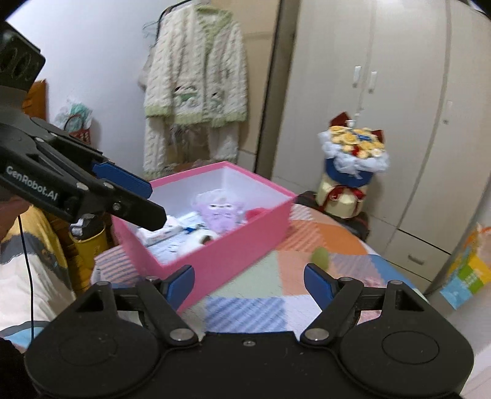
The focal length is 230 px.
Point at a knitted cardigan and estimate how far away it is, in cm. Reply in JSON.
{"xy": [193, 86], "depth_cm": 92.5}
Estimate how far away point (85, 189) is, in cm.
9.0
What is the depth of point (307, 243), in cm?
49.5
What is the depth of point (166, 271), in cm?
24.5
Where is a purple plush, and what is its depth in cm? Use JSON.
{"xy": [219, 211], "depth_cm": 43.9}
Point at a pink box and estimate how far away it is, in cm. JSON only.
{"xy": [245, 242], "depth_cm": 35.2}
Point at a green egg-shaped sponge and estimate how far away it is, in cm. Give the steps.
Position in the image: (321, 256)
Endpoints: (312, 252), (329, 262)
Size in the image = sqrt((329 - 312)**2 + (262 - 252)**2) = 20 px
Physical size ~ 3.7 cm
Depth = focal length * physical size / size in the image = 230 * 3.7 / 20 = 42.5 cm
